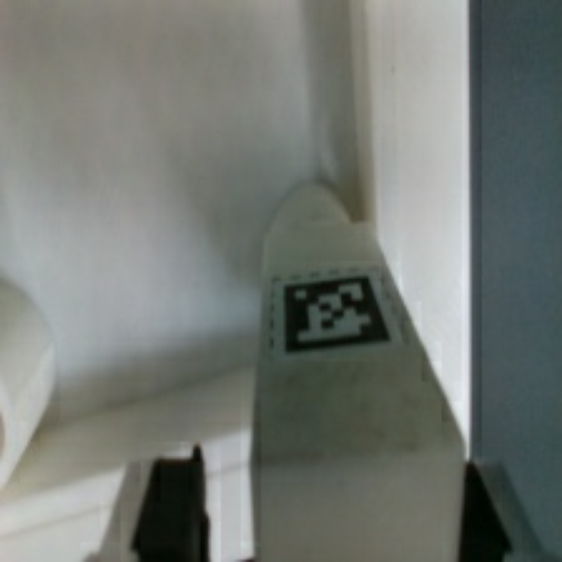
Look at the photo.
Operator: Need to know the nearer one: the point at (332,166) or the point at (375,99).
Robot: the point at (375,99)
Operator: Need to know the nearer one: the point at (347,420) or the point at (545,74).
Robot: the point at (347,420)
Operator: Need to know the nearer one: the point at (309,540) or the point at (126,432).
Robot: the point at (309,540)
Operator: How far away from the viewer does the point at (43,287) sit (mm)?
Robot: 142 mm
